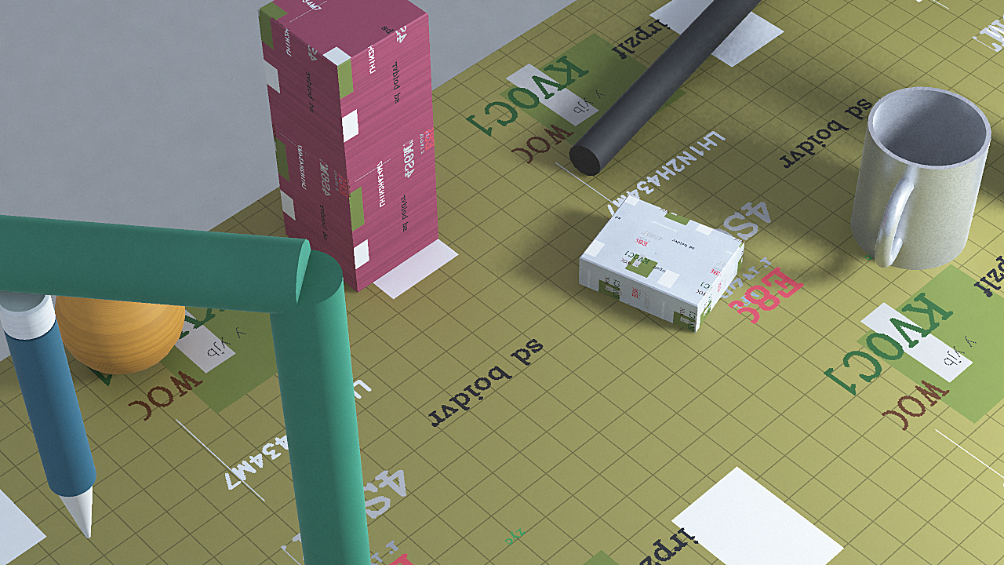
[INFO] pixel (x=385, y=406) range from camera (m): 1.19
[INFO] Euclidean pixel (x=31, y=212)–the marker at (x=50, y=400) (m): 1.66
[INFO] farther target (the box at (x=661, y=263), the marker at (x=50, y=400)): box
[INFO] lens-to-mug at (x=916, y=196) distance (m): 1.21
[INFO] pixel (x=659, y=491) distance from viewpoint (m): 1.14
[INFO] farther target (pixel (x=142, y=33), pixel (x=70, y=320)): pixel (x=142, y=33)
